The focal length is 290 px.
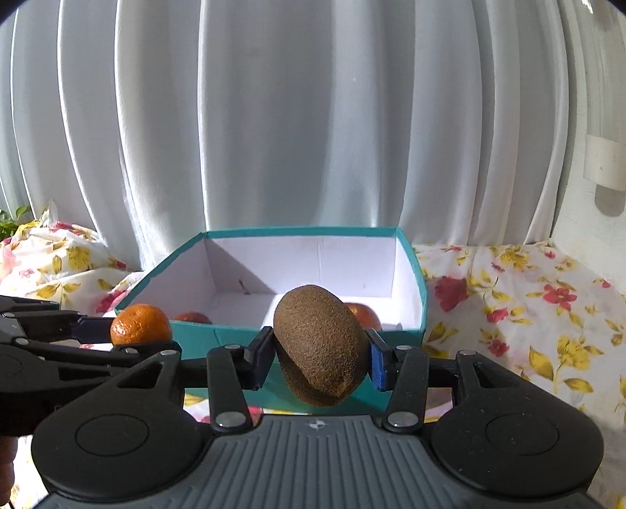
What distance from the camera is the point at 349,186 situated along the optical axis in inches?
18.76

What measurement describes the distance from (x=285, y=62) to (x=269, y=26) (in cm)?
7.0

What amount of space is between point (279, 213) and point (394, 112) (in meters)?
0.258

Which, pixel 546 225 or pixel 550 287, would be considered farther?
pixel 546 225

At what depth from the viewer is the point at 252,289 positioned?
441 millimetres

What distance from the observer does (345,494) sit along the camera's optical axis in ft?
0.120

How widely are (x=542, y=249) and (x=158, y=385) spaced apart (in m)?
0.695

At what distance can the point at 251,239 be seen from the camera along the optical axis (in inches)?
15.80

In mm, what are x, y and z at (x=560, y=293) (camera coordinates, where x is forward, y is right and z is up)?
(362, 411, -49)

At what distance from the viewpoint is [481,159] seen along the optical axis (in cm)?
43.4

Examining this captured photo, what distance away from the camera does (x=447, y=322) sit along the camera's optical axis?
0.345 metres

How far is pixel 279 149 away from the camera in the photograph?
17.40 inches

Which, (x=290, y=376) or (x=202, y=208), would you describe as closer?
(x=290, y=376)

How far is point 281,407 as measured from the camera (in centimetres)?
25.1

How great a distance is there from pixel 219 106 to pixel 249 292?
0.295m

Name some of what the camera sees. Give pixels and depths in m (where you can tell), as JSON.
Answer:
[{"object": "green plant", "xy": [9, 223]}, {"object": "brown kiwi", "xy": [320, 345], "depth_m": 0.114}, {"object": "floral cloth", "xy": [527, 313], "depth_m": 0.333}, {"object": "mandarin", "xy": [141, 323]}]

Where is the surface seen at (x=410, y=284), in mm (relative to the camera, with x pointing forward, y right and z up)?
(294, 98, -21)
